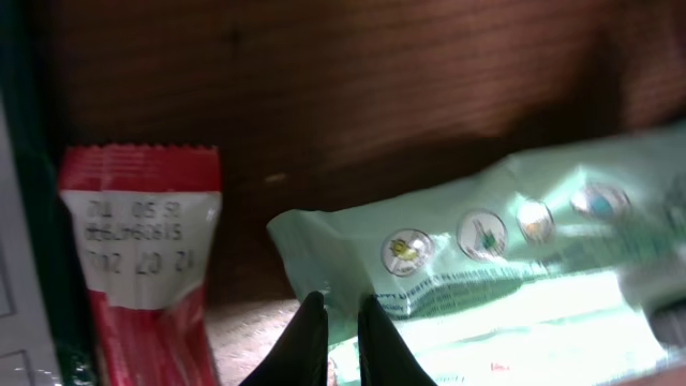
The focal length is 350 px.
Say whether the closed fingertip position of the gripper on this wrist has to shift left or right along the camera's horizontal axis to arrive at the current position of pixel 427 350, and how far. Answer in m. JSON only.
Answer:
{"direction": "right", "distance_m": 0.023}

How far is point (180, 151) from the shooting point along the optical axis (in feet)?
0.243

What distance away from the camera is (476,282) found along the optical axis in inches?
3.40

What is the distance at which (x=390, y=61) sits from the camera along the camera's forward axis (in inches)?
3.70

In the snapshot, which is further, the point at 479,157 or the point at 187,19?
the point at 479,157

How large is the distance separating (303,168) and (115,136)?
0.045 meters

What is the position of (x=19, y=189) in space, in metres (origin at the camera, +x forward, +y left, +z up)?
(0.068, 0.064, 0.001)

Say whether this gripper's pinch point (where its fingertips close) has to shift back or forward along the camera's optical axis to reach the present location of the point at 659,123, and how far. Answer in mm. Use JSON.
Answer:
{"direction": "forward", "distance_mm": 35}

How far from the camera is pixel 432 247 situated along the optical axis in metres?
0.085

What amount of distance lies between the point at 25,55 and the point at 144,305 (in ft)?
0.180

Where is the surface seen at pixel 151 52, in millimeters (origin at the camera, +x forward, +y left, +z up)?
(78, 44, 32)

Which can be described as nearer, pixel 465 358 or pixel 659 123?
pixel 465 358

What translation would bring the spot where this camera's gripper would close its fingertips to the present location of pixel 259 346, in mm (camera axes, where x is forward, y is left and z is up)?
(7, 25, -12)

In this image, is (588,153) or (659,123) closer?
(588,153)

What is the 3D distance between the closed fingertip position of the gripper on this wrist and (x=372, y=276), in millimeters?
18

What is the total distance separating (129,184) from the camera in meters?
0.072

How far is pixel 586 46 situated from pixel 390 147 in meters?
0.075

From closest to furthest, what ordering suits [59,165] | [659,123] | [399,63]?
[59,165], [399,63], [659,123]

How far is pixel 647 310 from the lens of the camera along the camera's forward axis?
0.332ft

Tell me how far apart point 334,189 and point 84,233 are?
0.058 meters

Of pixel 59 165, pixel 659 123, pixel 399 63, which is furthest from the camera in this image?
pixel 659 123

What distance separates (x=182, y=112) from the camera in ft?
0.270

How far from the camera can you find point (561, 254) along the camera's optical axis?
9.0 centimetres

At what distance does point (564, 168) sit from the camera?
9.2 centimetres

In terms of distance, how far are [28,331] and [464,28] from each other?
12.8 centimetres

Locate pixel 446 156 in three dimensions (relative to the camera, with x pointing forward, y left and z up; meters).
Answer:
(0.106, -0.031, 0.011)

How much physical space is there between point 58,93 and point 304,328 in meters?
0.073
